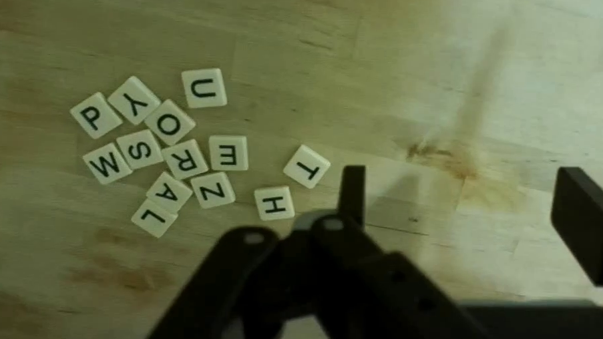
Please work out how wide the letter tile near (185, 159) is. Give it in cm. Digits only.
2.0
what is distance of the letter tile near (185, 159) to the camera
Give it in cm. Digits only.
25.3
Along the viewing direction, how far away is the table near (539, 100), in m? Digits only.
0.249
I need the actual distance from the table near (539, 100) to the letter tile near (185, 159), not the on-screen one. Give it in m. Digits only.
0.184
